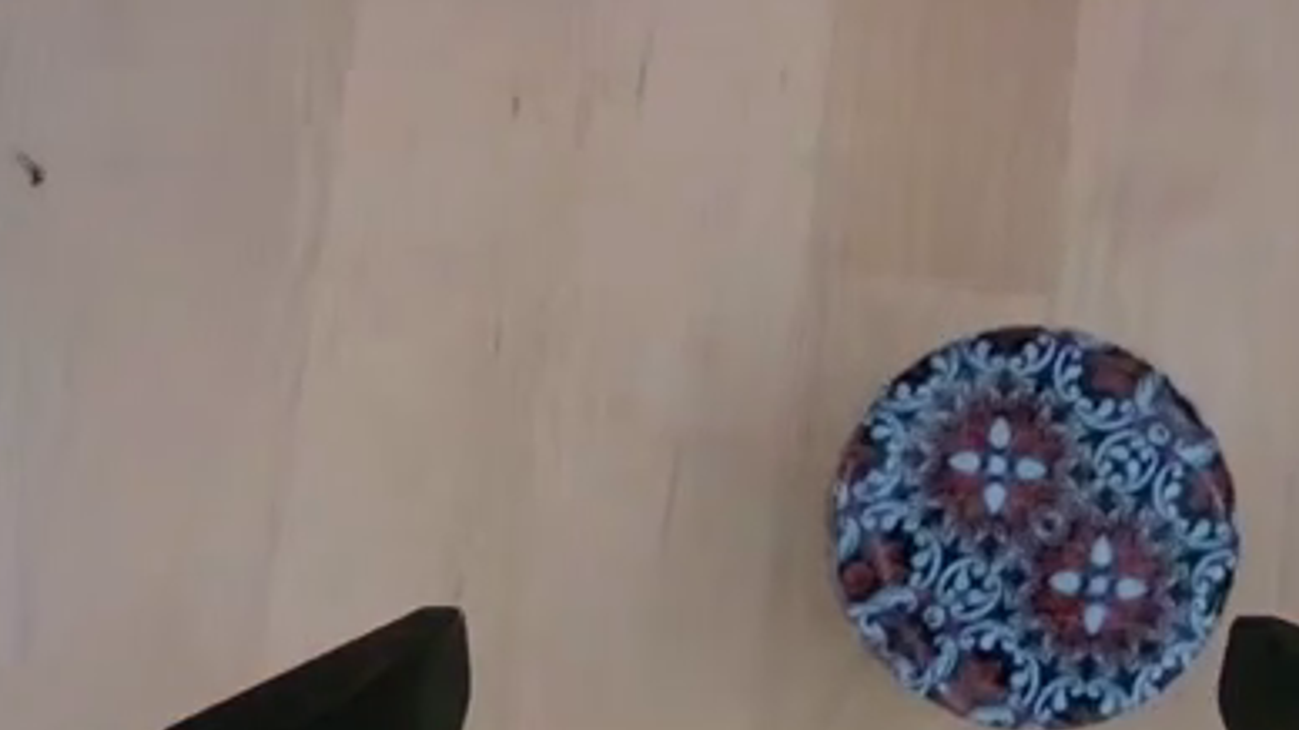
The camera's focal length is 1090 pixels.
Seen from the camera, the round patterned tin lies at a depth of 16 cm.
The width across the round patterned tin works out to 6 cm.
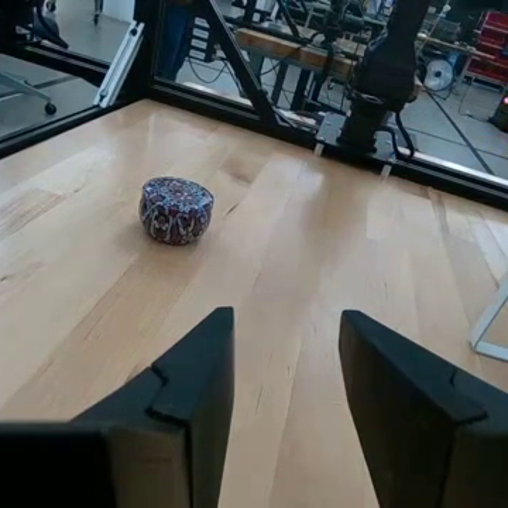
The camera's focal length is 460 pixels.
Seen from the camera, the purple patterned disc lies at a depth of 37 cm.
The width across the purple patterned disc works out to 6 cm.
